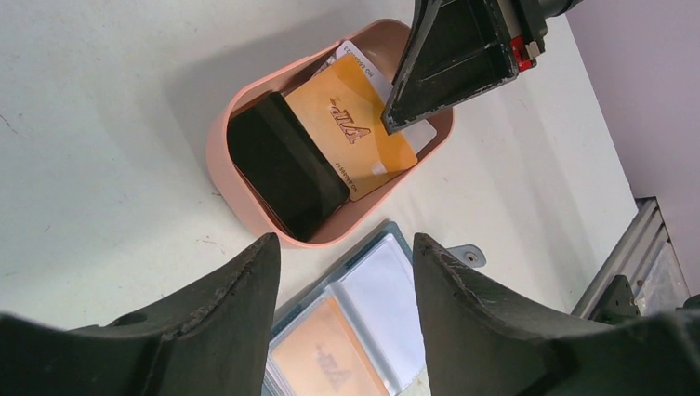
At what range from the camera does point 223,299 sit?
8.5cm

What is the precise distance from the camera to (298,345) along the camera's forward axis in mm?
240

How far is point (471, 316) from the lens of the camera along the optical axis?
77mm

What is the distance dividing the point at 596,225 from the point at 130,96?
540 millimetres

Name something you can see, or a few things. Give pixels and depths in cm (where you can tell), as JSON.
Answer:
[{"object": "orange card", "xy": [325, 364], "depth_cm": 24.8}, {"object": "pale card", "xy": [362, 55]}, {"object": "black card", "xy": [283, 166], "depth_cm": 25.1}, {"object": "tray", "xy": [224, 155], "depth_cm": 20.2}]

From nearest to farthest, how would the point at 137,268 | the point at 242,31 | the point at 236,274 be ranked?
the point at 236,274 < the point at 137,268 < the point at 242,31

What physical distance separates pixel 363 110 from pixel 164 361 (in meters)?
0.235

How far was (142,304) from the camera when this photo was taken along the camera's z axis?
20.6 cm

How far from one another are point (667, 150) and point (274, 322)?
2.177 ft

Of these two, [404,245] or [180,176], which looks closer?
[180,176]

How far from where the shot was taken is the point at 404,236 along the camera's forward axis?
319mm

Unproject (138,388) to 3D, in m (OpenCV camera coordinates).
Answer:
(-0.029, 0.026, 0.055)

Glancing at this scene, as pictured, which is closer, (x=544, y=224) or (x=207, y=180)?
(x=207, y=180)

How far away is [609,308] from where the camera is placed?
476 mm

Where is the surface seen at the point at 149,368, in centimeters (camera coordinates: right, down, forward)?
(-2.6, 2.2, 5.2)

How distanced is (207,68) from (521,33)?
0.622ft

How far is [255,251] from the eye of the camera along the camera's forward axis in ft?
0.398

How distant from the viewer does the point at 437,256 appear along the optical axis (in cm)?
11.5
